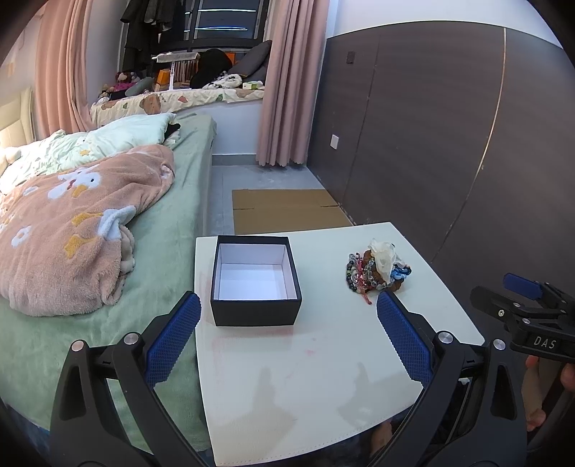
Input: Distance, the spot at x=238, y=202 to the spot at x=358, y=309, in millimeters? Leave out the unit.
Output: 1157
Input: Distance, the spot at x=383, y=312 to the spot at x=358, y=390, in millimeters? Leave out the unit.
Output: 193
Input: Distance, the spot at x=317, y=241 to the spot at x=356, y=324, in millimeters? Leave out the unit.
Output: 187
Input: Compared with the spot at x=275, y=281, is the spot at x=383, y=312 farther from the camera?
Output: Nope.
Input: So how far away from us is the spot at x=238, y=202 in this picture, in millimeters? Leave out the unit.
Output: 1352
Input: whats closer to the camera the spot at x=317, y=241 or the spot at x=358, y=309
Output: spot at x=358, y=309
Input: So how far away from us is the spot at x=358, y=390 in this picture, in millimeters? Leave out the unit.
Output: 207
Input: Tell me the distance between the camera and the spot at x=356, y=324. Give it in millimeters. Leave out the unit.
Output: 287
